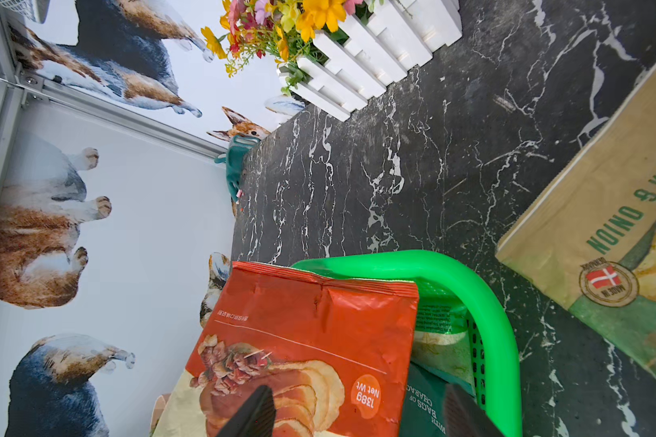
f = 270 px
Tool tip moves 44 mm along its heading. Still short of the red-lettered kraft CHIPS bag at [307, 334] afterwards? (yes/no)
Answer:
Yes.
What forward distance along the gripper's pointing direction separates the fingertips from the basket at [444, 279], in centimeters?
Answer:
9.1 cm.
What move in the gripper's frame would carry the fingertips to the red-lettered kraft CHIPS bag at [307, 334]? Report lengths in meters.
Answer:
Left: 0.042 m / down: 0.066 m / forward: 0.096 m.
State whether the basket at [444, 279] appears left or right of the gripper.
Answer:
Right.
